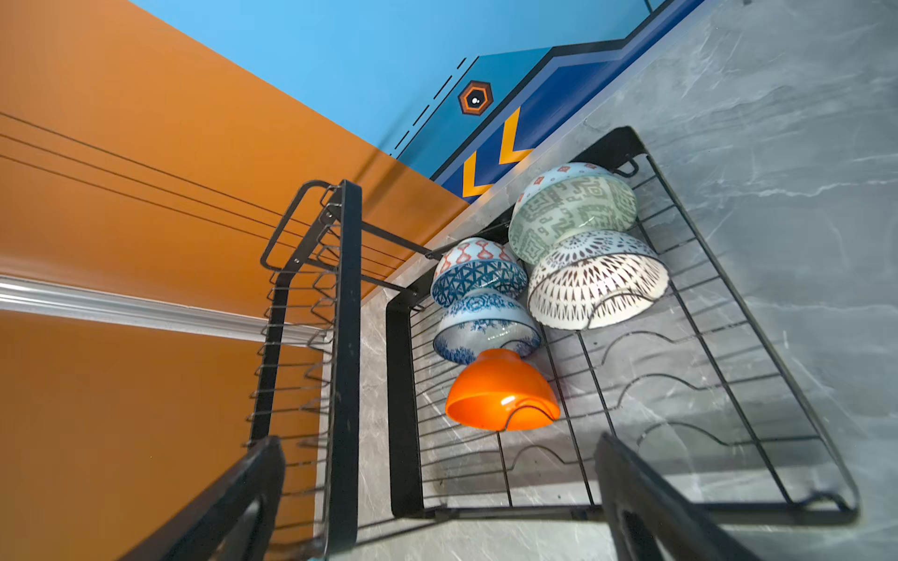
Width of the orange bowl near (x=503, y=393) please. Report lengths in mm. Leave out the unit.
95
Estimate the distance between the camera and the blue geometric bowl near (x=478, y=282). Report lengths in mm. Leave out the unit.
340
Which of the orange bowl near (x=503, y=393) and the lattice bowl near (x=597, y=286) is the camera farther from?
lattice bowl
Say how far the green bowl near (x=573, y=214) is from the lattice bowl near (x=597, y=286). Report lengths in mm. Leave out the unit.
83
